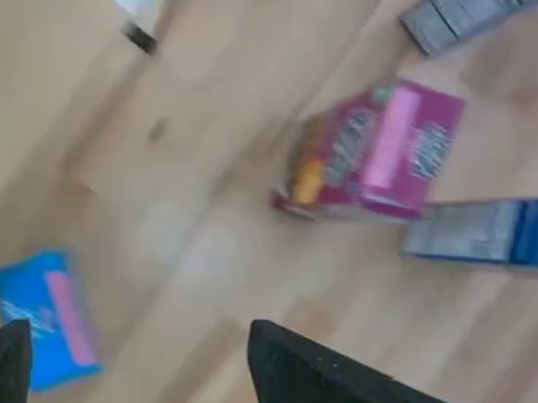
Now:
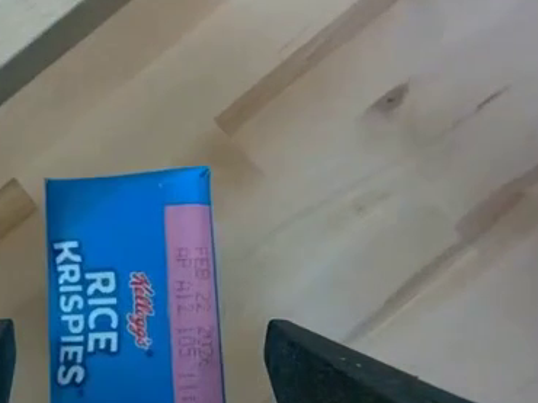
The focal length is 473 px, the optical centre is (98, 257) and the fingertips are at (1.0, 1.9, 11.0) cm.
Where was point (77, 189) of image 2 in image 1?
[4, 274]
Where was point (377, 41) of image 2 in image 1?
[142, 97]
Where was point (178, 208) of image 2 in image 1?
[52, 275]
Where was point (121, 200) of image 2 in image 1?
[25, 276]
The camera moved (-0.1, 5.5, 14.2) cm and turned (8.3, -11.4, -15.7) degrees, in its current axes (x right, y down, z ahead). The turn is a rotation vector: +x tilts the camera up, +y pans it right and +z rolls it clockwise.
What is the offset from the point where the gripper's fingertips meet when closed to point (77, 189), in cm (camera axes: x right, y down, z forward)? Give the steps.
In image 1: (4, 274)
Lens distortion: small
Without the rotation = (4, 274) rotated by (-8.3, 11.4, 15.7) degrees = (87, 328)
Parallax in y = 328 - 189 = 139 px
Pixels from centre = 328 - 257 = 71 px
Depth = (focal length · move down - pixels from centre · move ahead) / parallax = (473 · 5.5 - 71 · 14.2) / 139 = (2601.5 - 1008.2) / 139 = 1593.3 / 139 = 11.5 cm
Right of the camera = (x - centre x) · depth / focal length = (77 - 98) · 11.5 / 473 = -0.5 cm
Down from the camera = (y - centre y) · depth / focal length = (189 - 257) · 11.5 / 473 = -1.7 cm
Offset = (right, down, depth) - fingertips = (-0.5, -1.7, 11.5) - (1.0, 1.9, 11.0) = (-1.5, -3.6, 0.5) cm
Between the fingers? no
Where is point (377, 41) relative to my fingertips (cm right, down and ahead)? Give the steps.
In image 1: (142, 97)
Lens distortion: small
Without the rotation = (142, 97) rotated by (-8.3, 11.4, 15.7) degrees = (269, 195)
Parallax in y = 195 - 41 = 154 px
Pixels from centre = 195 - 257 = -62 px
Depth = (focal length · move down - pixels from centre · move ahead) / parallax = (473 · 5.5 - (-62) · 14.2) / 154 = (2601.5 - (-880.4)) / 154 = 3481.9 / 154 = 22.6 cm
Right of the camera ≈ 13.5 cm
Down from the camera ≈ -10.5 cm
Offset = (right, down, depth) - fingertips = (13.5, -10.5, 22.6) - (1.0, 1.9, 11.0) = (12.5, -12.4, 11.6) cm
Between the fingers? no
